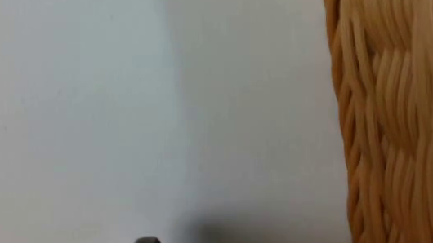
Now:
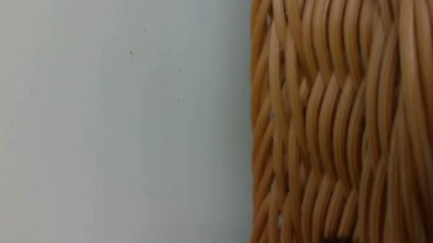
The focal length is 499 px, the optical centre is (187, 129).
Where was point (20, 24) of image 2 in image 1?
out of view
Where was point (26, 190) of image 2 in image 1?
out of view
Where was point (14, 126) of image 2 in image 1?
out of view
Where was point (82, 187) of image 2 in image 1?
out of view
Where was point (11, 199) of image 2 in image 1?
out of view
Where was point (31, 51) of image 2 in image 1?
out of view
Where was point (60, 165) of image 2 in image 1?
out of view
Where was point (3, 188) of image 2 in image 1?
out of view
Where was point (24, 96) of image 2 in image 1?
out of view
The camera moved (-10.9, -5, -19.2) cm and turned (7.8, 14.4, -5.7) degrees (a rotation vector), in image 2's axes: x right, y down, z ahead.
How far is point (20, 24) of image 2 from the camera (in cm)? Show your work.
Same point in image 1: out of view, so can't triangulate
Depth ≈ 21.8 cm
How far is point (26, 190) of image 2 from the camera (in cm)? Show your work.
Same point in image 1: out of view, so can't triangulate
Depth ≈ 22.5 cm
